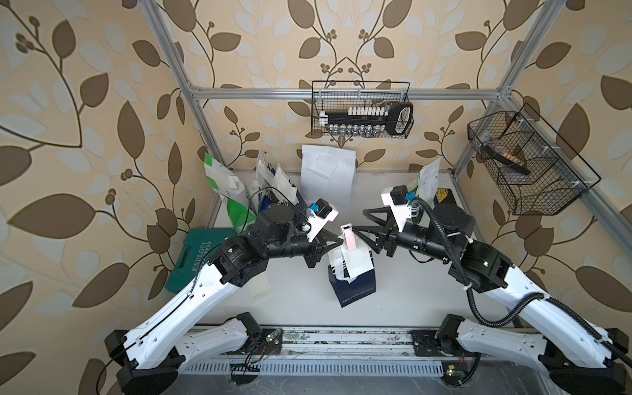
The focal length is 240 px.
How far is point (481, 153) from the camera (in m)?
0.823
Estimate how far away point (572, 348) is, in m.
0.396
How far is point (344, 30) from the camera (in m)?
0.788
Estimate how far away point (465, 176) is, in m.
1.193
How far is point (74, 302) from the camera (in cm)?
53.5
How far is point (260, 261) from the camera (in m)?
0.455
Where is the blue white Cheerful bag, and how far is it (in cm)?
(265, 176), 91.7 cm
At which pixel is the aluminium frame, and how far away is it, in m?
(506, 95), 0.898 m
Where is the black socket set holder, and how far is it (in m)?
(394, 118), 0.848 m
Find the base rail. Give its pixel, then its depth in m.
(305, 350), 0.740 m
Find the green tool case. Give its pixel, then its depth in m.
(199, 243), 0.924 m
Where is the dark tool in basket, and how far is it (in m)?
(503, 153), 0.762 m
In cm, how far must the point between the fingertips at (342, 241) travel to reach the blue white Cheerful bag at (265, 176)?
45.4
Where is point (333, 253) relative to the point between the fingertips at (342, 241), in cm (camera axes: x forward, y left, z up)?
0.9, 2.3, -3.2
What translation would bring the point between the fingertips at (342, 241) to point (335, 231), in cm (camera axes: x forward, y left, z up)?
-2.0, 2.0, 2.9
